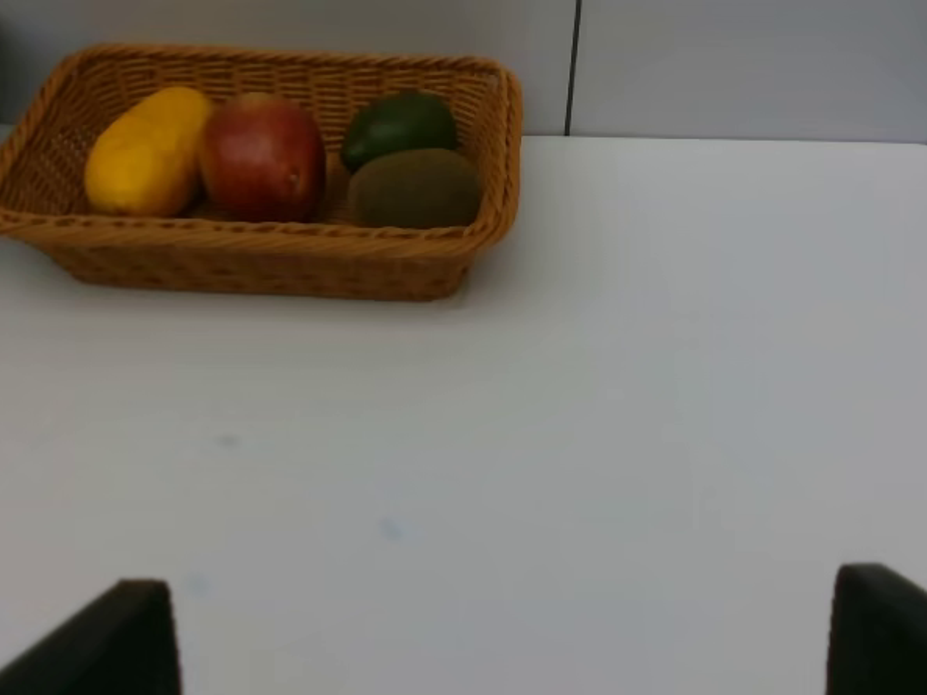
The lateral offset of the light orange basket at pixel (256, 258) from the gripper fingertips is 12 cm to the left.
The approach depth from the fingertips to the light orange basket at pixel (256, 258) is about 40 cm.
